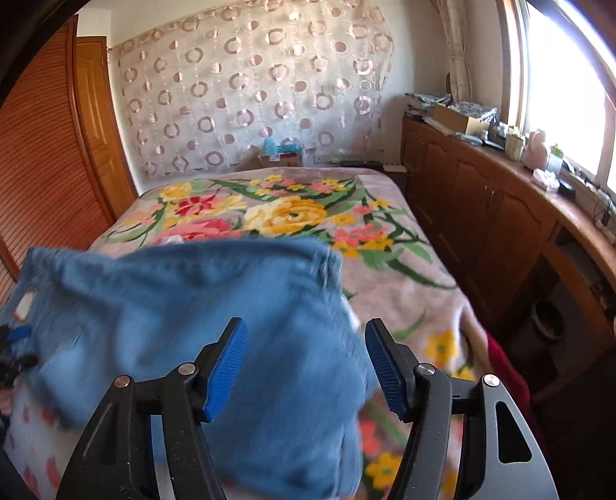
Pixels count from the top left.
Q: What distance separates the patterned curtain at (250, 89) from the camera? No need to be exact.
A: 1.31 metres
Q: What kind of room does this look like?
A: A bedroom
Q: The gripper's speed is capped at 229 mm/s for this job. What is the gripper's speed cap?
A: 229 mm/s
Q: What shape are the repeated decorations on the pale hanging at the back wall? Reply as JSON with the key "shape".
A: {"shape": "ring"}
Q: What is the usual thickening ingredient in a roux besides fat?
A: Flour
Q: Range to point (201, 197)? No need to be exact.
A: 1.01 metres
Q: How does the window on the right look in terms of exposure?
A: It is overexposed and appears almost pure white.
